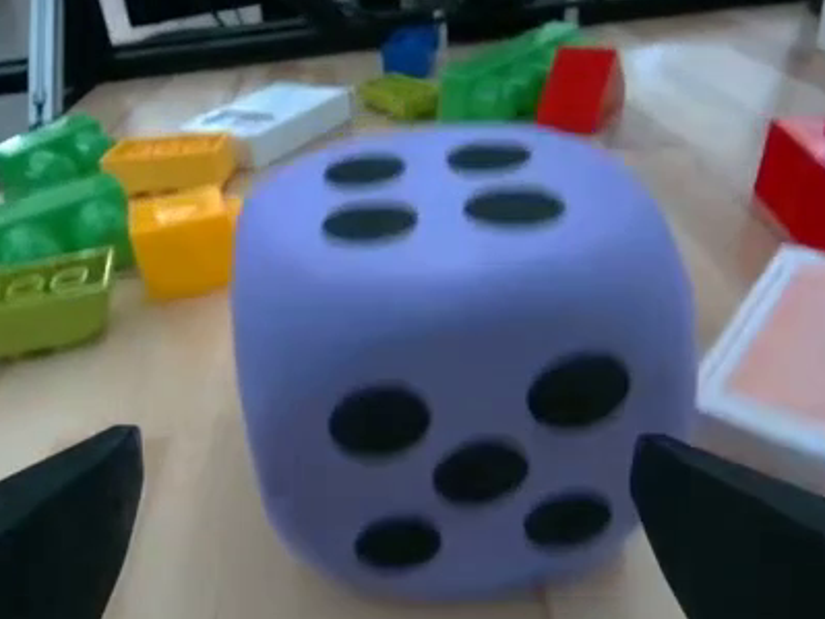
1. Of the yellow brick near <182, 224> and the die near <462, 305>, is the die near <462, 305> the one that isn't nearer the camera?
No.
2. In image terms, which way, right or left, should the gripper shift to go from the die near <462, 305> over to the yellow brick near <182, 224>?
Left.
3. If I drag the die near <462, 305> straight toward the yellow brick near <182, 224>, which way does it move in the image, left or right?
Left.
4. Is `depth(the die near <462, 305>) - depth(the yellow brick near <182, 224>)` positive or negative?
Negative.
